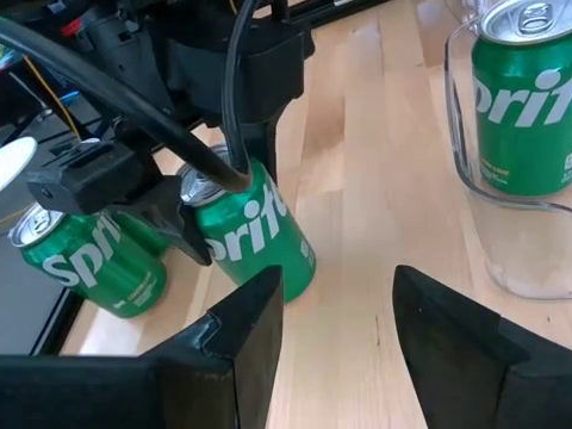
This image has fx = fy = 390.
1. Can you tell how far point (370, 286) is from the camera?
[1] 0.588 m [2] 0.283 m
[2] 0.283 m
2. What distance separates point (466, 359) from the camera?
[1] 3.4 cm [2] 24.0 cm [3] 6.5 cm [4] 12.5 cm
[3] 6.5 cm
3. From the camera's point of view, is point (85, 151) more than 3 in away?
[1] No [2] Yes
[2] Yes
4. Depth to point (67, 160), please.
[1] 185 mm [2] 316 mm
[1] 185 mm
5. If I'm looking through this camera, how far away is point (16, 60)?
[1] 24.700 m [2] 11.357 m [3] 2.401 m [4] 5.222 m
[3] 2.401 m
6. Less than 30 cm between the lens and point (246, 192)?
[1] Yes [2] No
[1] Yes
